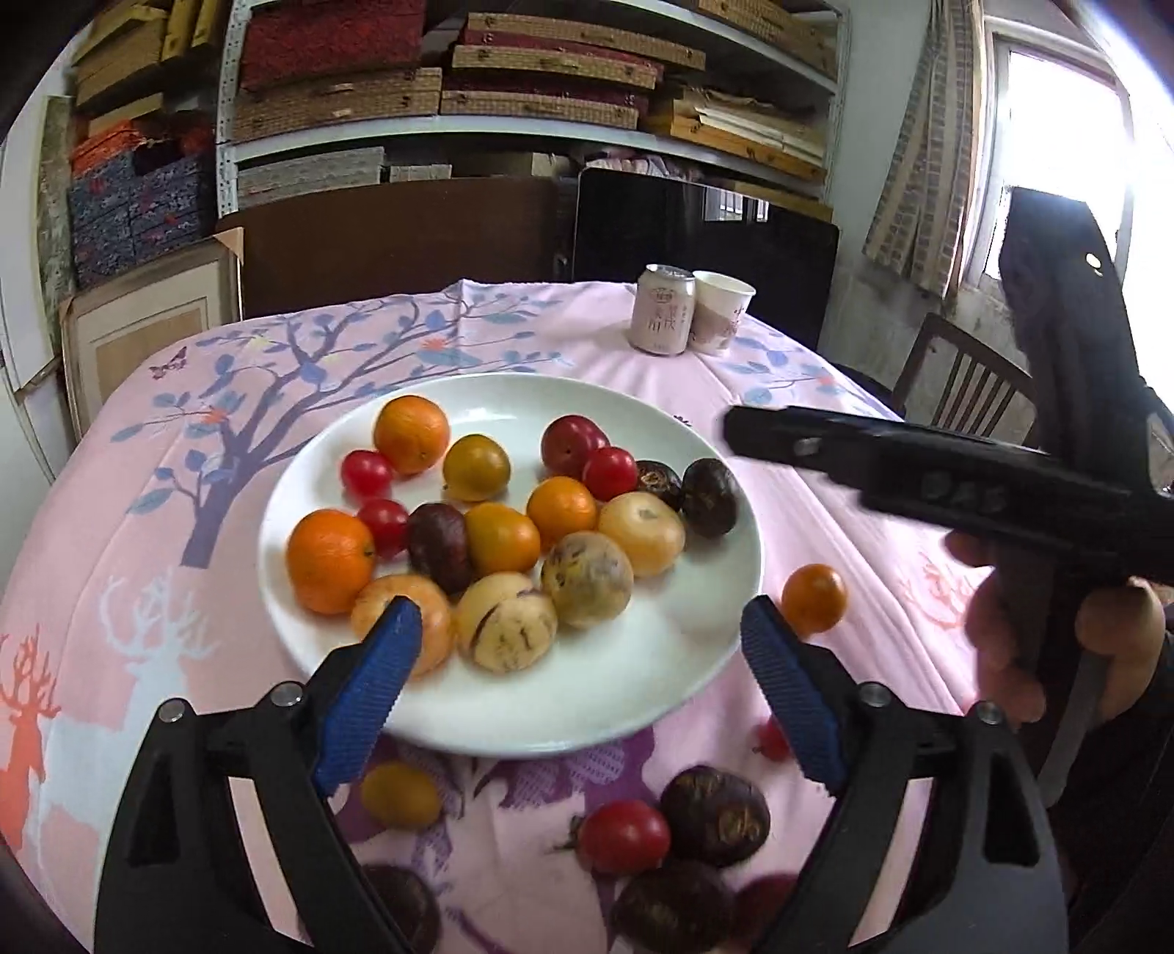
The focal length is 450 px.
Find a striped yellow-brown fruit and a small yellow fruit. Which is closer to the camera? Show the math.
Striped yellow-brown fruit: pixel (587, 580), depth ~ 17.5 cm
Small yellow fruit: pixel (399, 795), depth ~ 11.7 cm
Compare the depths: 11.7 < 17.5
Closer to the camera: small yellow fruit
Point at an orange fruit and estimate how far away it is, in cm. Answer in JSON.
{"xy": [814, 597], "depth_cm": 19.9}
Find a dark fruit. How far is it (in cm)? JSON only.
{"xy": [717, 814], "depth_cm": 12.2}
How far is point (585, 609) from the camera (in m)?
0.173
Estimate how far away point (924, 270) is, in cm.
95.4
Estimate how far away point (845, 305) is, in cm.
136.4
